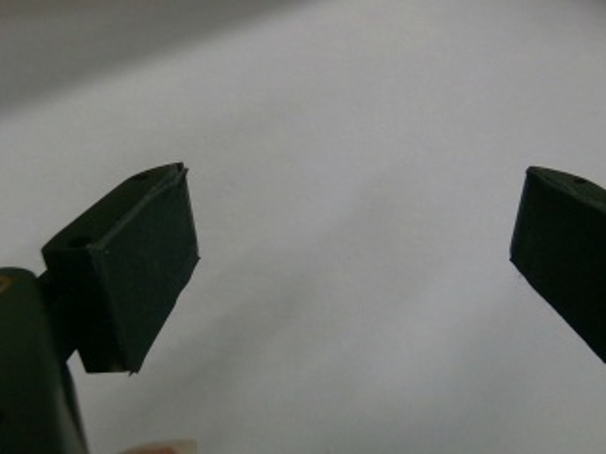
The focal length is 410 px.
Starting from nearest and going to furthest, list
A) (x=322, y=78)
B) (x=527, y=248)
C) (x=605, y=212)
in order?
(x=605, y=212) → (x=527, y=248) → (x=322, y=78)

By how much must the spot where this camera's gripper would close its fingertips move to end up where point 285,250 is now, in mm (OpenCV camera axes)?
(-19, 14, 51)

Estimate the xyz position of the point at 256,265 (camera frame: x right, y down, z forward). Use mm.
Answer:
(-17, 14, 154)

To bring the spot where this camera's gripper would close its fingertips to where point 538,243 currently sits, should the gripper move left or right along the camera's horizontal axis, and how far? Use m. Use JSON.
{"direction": "right", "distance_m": 0.041}

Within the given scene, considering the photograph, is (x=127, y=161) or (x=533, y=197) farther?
(x=127, y=161)

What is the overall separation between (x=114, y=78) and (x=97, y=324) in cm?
14.8

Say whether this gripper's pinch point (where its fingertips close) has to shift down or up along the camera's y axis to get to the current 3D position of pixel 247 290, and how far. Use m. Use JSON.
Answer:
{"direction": "down", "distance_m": 0.027}

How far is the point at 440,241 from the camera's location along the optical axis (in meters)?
0.17

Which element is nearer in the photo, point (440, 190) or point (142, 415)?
point (142, 415)

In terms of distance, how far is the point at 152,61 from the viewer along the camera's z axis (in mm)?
192

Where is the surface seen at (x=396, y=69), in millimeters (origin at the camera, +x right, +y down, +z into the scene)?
(47, -80, 204)

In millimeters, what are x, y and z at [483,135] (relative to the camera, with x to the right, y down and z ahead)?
(87, -44, 191)

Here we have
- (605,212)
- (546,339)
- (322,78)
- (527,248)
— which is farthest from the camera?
(322,78)

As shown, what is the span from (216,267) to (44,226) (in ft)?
0.21

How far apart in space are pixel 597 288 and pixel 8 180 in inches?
7.44

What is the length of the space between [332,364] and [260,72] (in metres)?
0.14

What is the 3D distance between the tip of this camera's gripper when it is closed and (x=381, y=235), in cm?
6.1

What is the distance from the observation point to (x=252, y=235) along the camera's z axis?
159 mm

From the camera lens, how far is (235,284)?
0.494 ft

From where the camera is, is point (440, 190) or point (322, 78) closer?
point (440, 190)

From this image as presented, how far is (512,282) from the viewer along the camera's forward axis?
160 millimetres

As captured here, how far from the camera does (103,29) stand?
0.20 meters

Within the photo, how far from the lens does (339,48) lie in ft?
0.68

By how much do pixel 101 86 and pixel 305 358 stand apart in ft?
0.47

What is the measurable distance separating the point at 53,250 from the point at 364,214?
0.12m

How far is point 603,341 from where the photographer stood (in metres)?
0.07

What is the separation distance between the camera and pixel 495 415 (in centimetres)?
13.8
